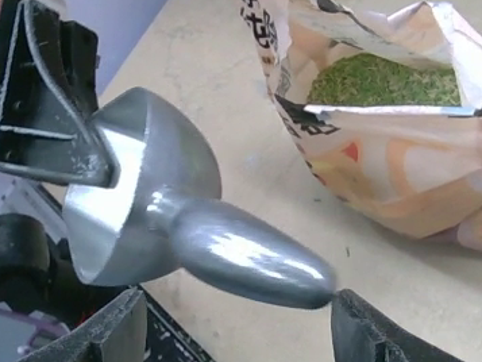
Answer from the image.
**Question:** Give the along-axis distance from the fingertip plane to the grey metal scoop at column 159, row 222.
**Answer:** Close to 0.037 metres.

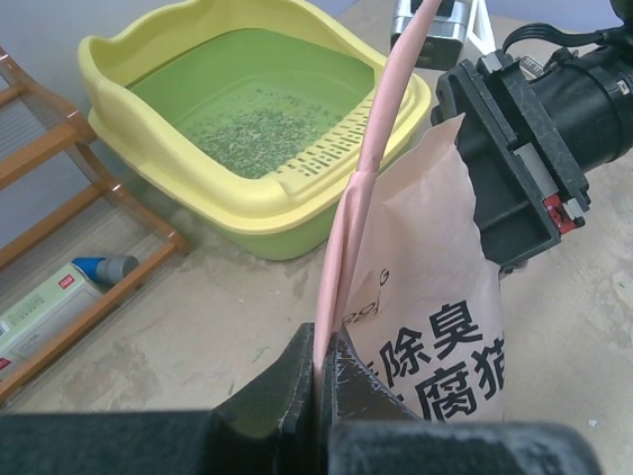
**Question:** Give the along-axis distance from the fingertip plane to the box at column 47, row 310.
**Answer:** Close to 0.151 metres.

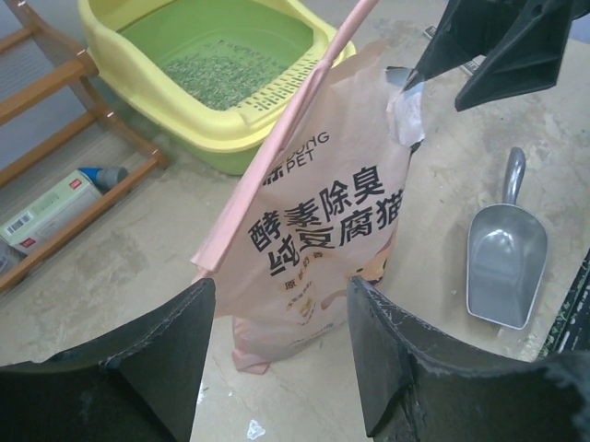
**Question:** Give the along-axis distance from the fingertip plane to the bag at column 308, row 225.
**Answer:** Close to 0.076 metres.

